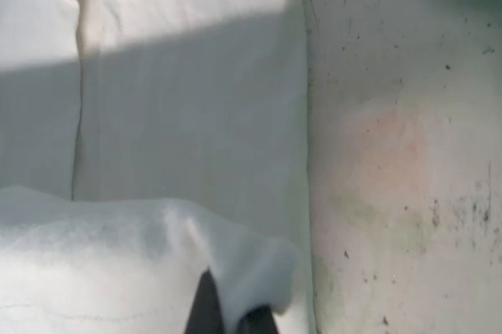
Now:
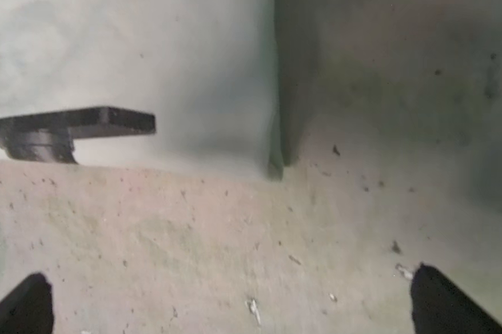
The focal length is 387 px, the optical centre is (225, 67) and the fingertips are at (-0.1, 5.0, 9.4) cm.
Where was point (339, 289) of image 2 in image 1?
out of view
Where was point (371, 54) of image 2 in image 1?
[367, 193]
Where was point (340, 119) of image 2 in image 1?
[348, 233]
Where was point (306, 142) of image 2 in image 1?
[326, 249]
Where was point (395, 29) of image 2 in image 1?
[381, 180]
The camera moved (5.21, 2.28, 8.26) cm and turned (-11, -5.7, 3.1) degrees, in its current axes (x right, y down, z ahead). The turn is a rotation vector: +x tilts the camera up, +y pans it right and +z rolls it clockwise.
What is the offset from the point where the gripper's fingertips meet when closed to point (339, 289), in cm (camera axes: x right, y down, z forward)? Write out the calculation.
In image 1: out of view, so can't triangulate
Depth by eye: about 13.3 cm
Right of the camera: about 3.9 cm
Down from the camera: about 7.1 cm
Offset = (right, down, depth) - fingertips = (3.9, 7.1, 13.3) - (-0.1, 5.0, 9.4) = (4.0, 2.1, 3.9) cm
Would closing now pinch that exact spot? no
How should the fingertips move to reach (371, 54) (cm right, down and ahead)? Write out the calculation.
In image 1: (367, 193)
Lens distortion: small, but non-square pixels can throw off triangulation
Depth by eye: about 12.5 cm
Right of the camera = (x - centre x) * depth / focal length = (371 - 225) * 12.5 / 387 = 4.7 cm
Down from the camera = (y - centre y) * depth / focal length = (54 - 67) * 12.5 / 387 = -0.4 cm
Offset = (right, down, depth) - fingertips = (4.7, -0.4, 12.5) - (-0.1, 5.0, 9.4) = (4.8, -5.4, 3.1) cm
Would closing now pinch that exact spot? no
